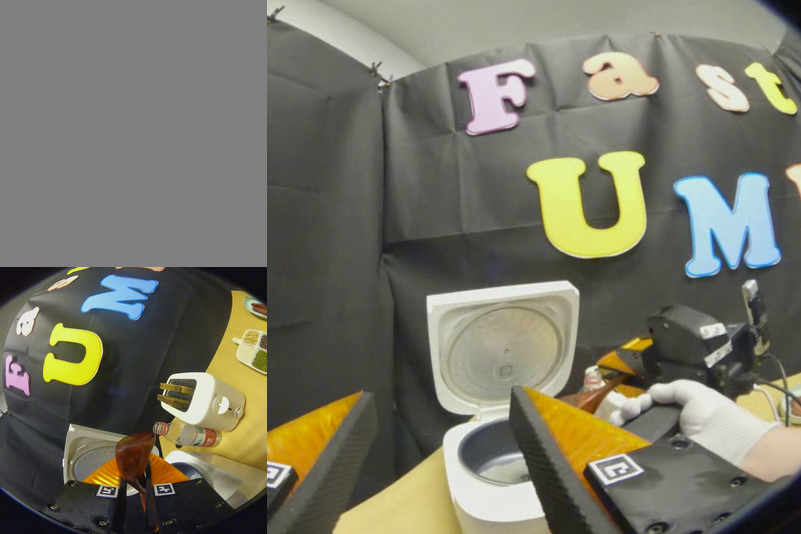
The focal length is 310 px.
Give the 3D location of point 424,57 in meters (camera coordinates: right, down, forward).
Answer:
(-0.913, -2.448, 2.290)

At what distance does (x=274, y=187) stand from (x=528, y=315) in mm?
735

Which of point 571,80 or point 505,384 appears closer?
point 505,384

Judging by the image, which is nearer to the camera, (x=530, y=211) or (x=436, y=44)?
(x=530, y=211)

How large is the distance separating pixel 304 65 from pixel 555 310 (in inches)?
45.97

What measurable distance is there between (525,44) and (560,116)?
46.5 cm

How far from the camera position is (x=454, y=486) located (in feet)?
1.069

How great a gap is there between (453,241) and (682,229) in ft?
2.384

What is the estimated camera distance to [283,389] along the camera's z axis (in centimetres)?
52.3

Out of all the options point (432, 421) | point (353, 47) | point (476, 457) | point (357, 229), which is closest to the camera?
point (476, 457)

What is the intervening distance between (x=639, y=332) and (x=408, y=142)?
1106 mm

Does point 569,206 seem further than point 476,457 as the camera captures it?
Yes

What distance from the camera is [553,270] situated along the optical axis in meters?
0.918

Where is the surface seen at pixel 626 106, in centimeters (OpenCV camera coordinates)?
(35.3, -58.0, 86.1)

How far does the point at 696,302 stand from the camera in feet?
2.756

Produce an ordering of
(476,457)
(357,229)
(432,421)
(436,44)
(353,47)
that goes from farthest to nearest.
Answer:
1. (436,44)
2. (353,47)
3. (432,421)
4. (357,229)
5. (476,457)

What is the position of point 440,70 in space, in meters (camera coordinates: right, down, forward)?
(-0.323, -0.951, 1.009)

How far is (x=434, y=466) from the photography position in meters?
0.510

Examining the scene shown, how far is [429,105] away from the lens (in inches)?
39.39

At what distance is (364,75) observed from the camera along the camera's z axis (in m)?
0.916

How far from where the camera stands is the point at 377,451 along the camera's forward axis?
78.9 centimetres

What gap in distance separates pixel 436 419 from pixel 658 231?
103.8cm

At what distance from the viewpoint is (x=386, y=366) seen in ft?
3.041
